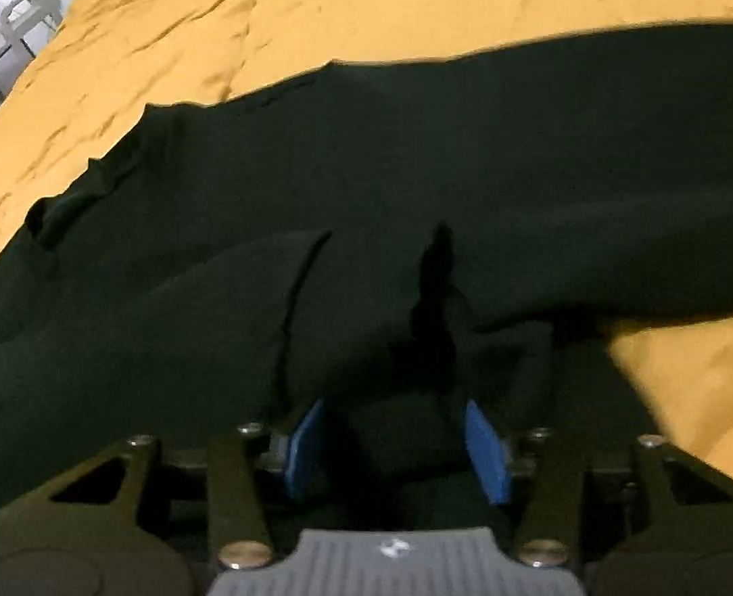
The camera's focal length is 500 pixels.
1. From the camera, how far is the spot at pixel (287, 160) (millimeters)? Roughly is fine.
266
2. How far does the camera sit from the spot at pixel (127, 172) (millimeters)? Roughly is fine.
340
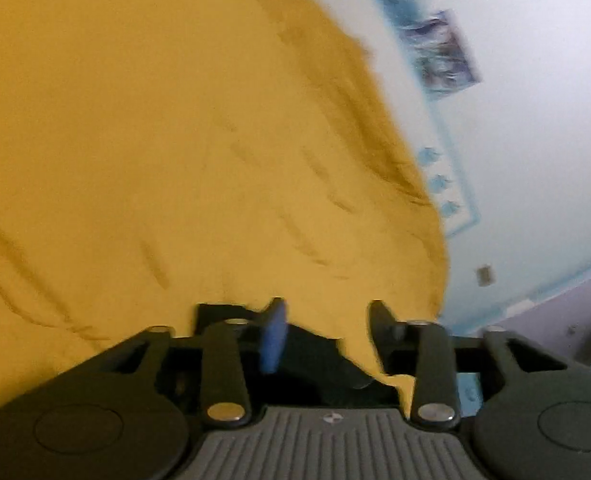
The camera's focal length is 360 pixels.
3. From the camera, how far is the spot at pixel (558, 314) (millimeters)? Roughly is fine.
1707
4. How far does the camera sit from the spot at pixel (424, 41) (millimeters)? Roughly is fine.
1474
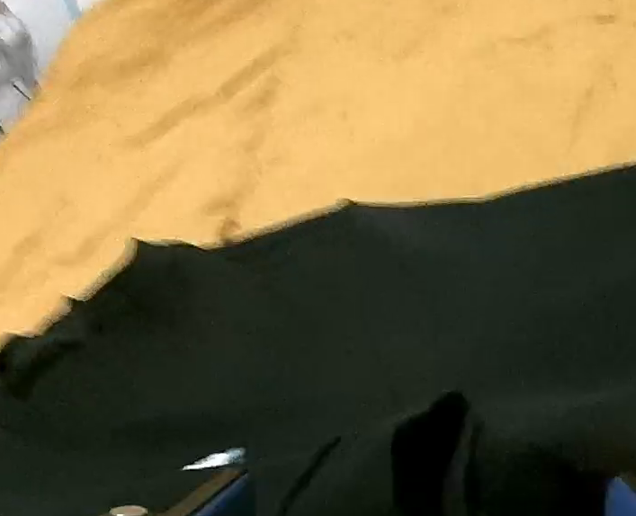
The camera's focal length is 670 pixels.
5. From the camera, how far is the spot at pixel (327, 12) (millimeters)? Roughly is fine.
943
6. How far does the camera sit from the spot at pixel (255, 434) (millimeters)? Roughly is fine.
277
